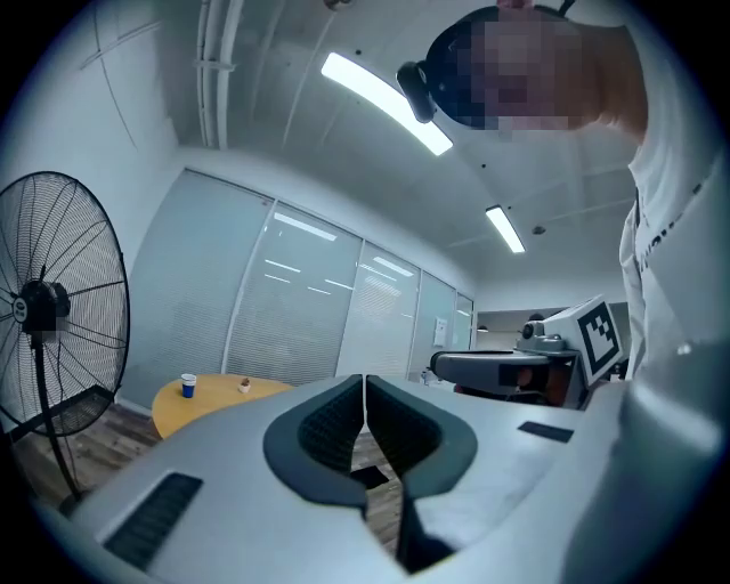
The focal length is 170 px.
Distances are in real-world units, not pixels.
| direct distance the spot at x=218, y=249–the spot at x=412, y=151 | 265 centimetres |
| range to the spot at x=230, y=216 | 134 centimetres |
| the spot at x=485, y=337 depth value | 375 centimetres |
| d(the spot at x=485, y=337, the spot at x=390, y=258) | 338 centimetres |
